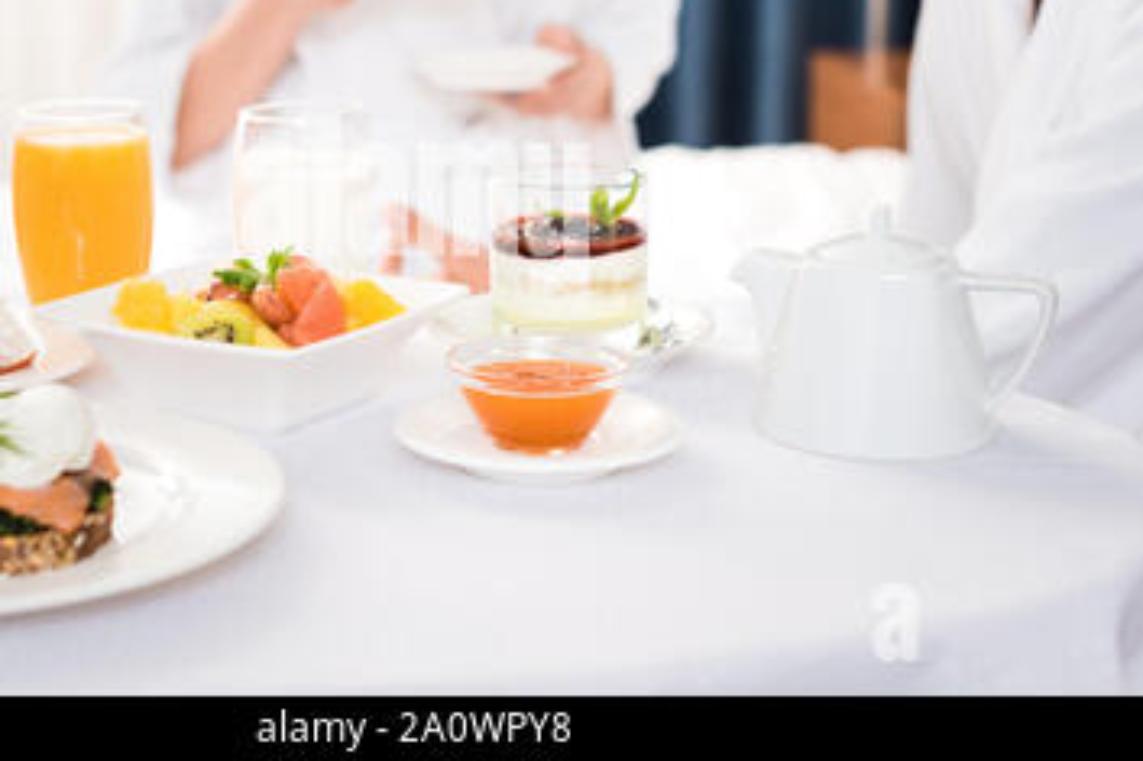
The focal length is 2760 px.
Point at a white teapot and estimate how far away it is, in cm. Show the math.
Position in the image: (879, 348)
Edges: (759, 325), (1024, 374)
Span in pixels = √((1024 − 759)² + (374 − 325)²) = 269 px
Physical span ≈ 13.0 cm
Depth = focal length × physical span / span in pixels = 2760 × 13.0 / 269 = 133.4 cm
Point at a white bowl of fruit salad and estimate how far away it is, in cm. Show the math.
Position in the image: (254, 338)
Edges: (40, 315), (464, 293)
Span in pixels = √((464 − 40)² + (315 − 293)²) = 425 px
Physical span ≈ 21.2 cm
Depth = focal length × physical span / span in pixels = 2760 × 21.2 / 425 = 137.7 cm
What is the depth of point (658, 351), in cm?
147.1
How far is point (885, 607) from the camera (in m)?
1.155
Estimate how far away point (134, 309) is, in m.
1.385
